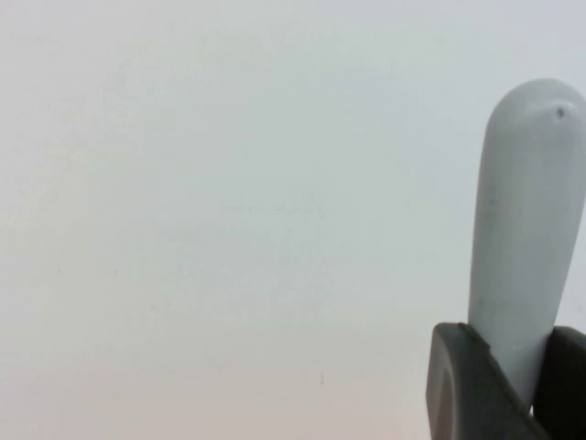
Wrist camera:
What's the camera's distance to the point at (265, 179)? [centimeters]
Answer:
25
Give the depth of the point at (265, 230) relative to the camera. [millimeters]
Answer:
251
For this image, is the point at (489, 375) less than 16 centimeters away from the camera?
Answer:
yes
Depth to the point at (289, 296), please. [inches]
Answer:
10
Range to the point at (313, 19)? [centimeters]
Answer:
24
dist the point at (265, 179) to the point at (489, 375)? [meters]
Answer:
0.17
